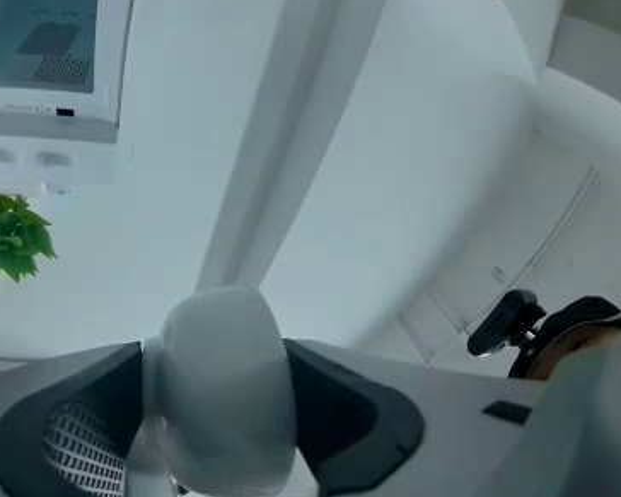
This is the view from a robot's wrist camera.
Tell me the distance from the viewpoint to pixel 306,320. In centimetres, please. 130.4
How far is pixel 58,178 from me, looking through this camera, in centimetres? 21.5
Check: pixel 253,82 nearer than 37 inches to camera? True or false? true
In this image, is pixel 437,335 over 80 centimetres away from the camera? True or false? true
